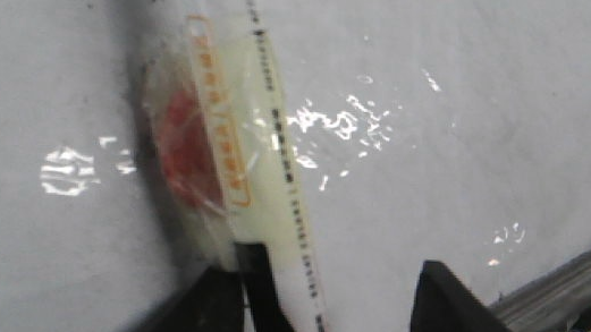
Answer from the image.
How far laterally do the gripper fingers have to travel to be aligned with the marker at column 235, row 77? Roughly 16 mm to the left.
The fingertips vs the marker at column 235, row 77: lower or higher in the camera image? The fingertips are lower in the camera image.
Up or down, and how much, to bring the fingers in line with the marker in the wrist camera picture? 48 mm up relative to the gripper axis.
